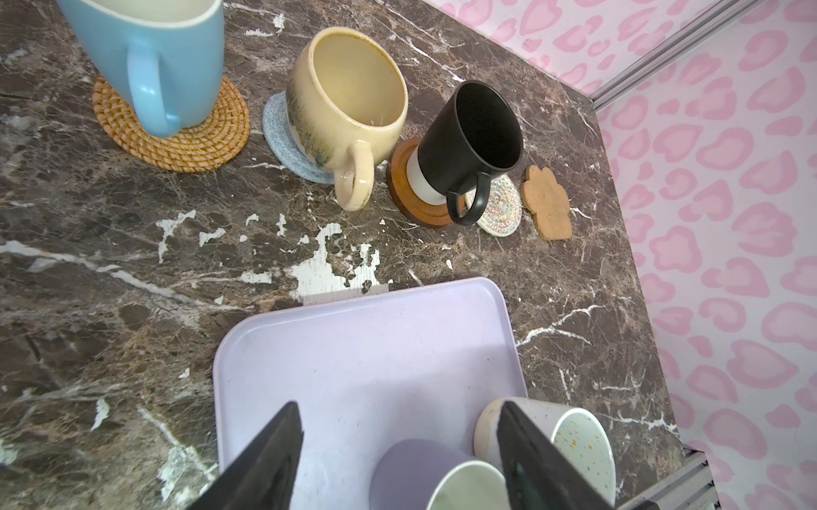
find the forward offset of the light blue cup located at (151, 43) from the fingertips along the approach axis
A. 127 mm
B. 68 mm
A
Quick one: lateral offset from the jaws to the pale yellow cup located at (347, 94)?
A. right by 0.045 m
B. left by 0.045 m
B
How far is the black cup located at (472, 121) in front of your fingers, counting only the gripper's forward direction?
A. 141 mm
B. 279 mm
B
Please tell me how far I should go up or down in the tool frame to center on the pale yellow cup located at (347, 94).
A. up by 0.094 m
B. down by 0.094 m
A
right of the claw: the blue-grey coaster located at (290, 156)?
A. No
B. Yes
A
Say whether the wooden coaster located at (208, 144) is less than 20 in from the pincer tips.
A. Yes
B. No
A
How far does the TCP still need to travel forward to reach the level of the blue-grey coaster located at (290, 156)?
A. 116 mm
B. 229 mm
B
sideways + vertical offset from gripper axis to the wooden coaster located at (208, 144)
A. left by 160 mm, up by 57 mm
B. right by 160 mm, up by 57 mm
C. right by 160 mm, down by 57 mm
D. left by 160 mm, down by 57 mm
A
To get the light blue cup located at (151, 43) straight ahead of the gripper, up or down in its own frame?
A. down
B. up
B
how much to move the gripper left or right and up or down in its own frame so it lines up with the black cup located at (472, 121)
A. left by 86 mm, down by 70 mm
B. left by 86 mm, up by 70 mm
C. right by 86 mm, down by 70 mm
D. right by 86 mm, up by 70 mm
D
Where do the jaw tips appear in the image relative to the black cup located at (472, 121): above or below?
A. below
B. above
A
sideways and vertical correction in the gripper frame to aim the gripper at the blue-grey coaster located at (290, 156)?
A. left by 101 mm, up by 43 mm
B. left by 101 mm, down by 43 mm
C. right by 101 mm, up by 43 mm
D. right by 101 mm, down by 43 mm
A
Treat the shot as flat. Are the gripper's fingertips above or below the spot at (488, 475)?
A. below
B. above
B
